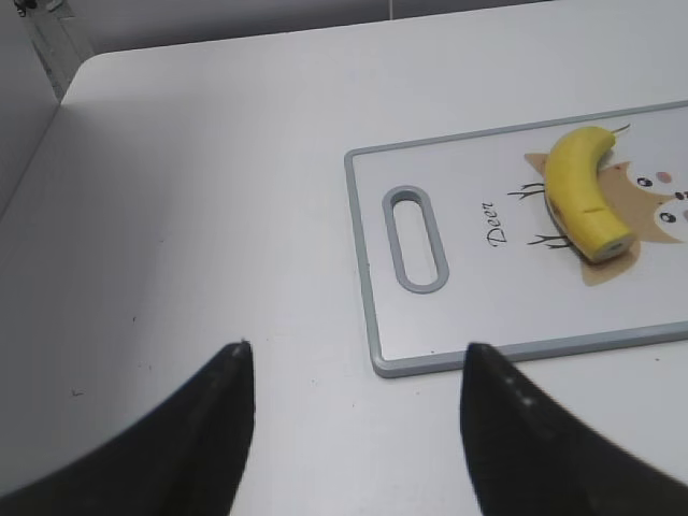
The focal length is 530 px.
which one closer to camera, the spot at pixel (225, 67) or the spot at pixel (190, 404)?
=> The spot at pixel (190, 404).
how much farther is the spot at pixel (414, 137) compared to the spot at pixel (94, 389)
=> Roughly 13.7cm.
Pick the farther one: the spot at pixel (290, 396) or the spot at pixel (409, 227).
=> The spot at pixel (409, 227).
distance camera the spot at pixel (166, 244)
=> Roughly 43.8cm.
